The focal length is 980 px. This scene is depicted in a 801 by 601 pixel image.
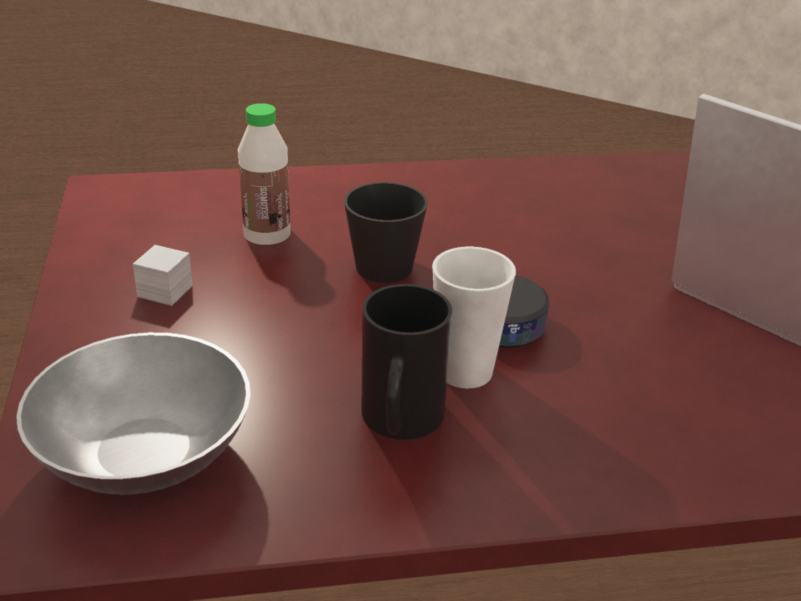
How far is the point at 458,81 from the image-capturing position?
3.609m

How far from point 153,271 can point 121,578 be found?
0.349 m

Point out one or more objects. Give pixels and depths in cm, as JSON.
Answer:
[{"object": "cup", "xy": [474, 310], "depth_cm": 81.6}, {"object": "bottle", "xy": [264, 179], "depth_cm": 102.7}]

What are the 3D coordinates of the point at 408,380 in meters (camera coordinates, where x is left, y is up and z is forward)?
(-0.006, -0.064, 0.780)

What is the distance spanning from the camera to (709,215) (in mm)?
941

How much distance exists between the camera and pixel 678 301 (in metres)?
1.002

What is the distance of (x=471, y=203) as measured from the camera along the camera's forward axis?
116.6 centimetres

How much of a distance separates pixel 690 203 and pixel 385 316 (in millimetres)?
338

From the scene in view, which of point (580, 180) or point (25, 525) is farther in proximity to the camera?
point (580, 180)

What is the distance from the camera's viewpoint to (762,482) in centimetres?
78.5

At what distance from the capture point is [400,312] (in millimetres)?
827

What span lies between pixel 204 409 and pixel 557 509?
0.988ft

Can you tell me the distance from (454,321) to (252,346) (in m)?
0.205

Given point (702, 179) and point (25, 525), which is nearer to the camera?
point (25, 525)

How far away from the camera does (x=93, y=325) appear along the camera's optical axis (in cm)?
93.7

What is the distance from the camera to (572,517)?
74.7 cm

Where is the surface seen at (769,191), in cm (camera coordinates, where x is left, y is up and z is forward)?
(-33.3, 9.8, 88.0)

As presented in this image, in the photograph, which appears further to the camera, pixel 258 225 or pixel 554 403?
pixel 258 225
